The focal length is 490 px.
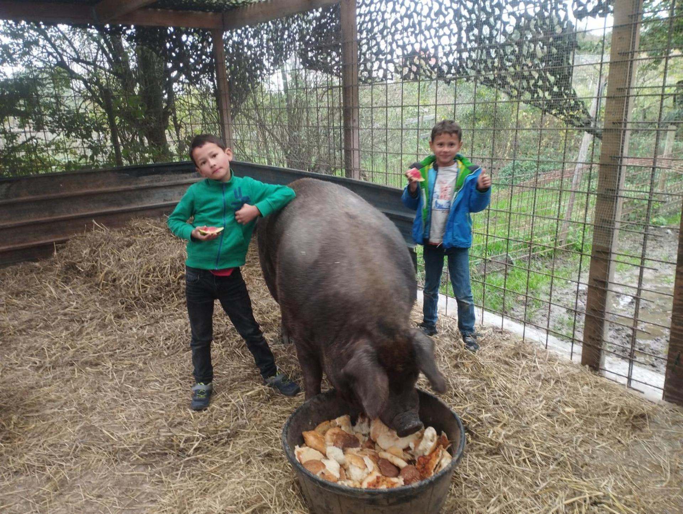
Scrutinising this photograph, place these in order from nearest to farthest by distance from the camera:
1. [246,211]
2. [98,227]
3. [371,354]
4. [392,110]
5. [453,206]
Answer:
[371,354] < [246,211] < [453,206] < [392,110] < [98,227]

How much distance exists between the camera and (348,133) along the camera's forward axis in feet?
17.6

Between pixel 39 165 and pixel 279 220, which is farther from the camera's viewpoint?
pixel 39 165

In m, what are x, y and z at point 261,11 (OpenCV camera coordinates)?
(-0.99, -3.03, 6.09)

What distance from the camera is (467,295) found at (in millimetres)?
3986

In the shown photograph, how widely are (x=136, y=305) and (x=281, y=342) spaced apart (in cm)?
178

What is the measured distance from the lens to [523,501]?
2.56 metres

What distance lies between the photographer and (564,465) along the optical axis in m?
2.80

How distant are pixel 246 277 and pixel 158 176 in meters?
2.44

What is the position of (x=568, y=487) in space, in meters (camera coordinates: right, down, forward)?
(1.21, 1.23, 2.64)

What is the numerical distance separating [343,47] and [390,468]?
422 centimetres

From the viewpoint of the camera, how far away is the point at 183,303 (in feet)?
16.7

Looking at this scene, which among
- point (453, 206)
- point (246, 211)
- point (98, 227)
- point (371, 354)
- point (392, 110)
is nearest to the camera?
point (371, 354)

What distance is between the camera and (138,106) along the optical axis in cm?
687

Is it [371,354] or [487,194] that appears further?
[487,194]

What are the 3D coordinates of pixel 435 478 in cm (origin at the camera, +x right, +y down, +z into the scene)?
(40, 95, 211)

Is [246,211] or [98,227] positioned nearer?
[246,211]

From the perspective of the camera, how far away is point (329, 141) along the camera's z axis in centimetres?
564

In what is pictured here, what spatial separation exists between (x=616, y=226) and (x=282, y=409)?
104 inches

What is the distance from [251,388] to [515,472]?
73.7 inches

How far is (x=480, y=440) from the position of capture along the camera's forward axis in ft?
9.70

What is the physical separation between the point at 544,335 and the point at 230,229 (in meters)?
2.86

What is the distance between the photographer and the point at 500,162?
15.3 ft
